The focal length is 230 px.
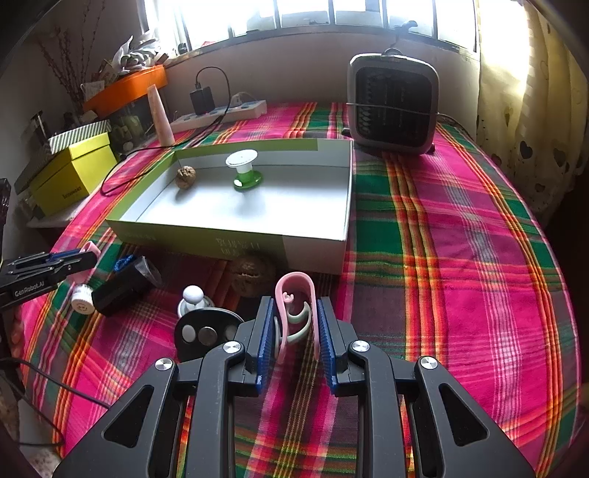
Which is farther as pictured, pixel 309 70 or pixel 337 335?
pixel 309 70

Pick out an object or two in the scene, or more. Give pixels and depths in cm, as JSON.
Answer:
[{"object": "grey heater", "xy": [394, 103], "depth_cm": 21.2}, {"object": "white knob", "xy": [193, 298], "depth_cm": 12.1}, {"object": "shallow green box", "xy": [206, 239], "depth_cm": 15.7}, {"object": "black disc", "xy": [206, 331], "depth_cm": 11.1}]

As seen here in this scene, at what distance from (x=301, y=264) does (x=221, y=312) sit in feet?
0.20

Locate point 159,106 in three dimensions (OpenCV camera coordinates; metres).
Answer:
(-0.271, -0.286, 0.338)

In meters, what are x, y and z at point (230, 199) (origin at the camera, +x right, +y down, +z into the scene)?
(-0.065, -0.050, 0.228)

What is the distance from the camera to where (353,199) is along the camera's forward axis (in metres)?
0.21

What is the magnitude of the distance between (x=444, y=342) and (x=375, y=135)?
0.25 metres

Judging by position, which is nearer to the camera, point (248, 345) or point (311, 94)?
point (248, 345)

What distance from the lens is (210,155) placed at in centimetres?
26.8

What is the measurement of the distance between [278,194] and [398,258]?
0.13 metres

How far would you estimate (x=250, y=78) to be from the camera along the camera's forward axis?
0.49 metres

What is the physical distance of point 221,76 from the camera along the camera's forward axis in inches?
19.39

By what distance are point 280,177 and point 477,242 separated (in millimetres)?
213

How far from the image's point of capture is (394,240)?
17.0cm

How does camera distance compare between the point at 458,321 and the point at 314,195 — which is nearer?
the point at 458,321

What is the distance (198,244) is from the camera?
0.17 metres

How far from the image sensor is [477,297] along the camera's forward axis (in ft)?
0.41

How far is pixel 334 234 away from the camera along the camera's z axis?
17.9 centimetres
